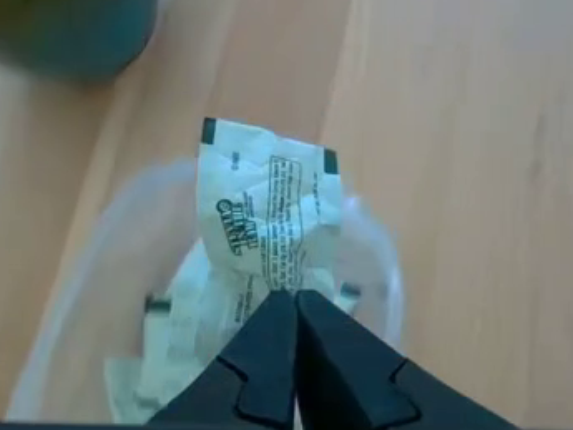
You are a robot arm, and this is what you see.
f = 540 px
Query: For this image, determine the depth of point (x=367, y=175). (Unit: inches) No need to be exact. Reply in plain English.
Result: Looks like 8 inches.
Query: Next: the crumpled white sachet located at (x=263, y=218) or point (x=200, y=117), which is closer to the camera? Reply in plain English.
Result: Closer: the crumpled white sachet located at (x=263, y=218)
Query: Estimate the distance between the camera and point (x=90, y=367). (Unit: inches) No need to be exact. Reply in plain English.
Result: It's about 8 inches away.
Query: Point (x=367, y=175) and the crumpled white sachet located at (x=263, y=218): distance in inches? No need to be exact. Reply in plain English.
Result: approx 3 inches
Query: Judging from the image, how far is point (x=90, y=367) from point (x=55, y=143) in inches? No need to be exact. Reply in plain English.
Result: About 4 inches apart.
Query: Looking at this photo, what's the depth of point (x=283, y=78) in inches? No need to be exact. Reply in plain English.
Result: Depth: 9 inches.
Query: Please determine how far apart point (x=200, y=117) and point (x=462, y=141) are. (Unit: inches) No need to be exact. Reply in plain English.
Result: Around 4 inches, point to point.
Query: Give me the range from the camera to point (x=55, y=143). (Unit: inches) No need to be exact. Reply in plain English.
Result: I'd estimate 9 inches.
